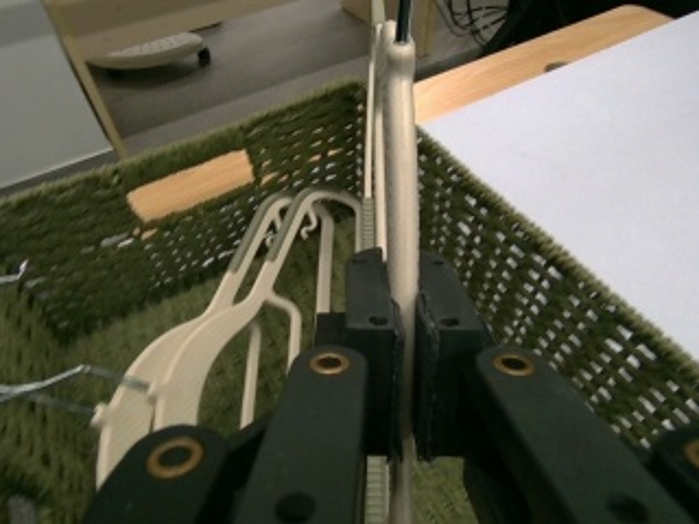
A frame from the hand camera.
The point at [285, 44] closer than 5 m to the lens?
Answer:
yep
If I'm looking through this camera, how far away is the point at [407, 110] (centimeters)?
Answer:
about 8.6 cm
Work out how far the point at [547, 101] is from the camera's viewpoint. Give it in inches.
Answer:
about 20.6 in
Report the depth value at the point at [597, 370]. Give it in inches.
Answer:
about 9.3 in
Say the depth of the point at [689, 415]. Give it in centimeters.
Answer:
about 19.8 cm
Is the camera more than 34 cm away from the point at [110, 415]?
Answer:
nope
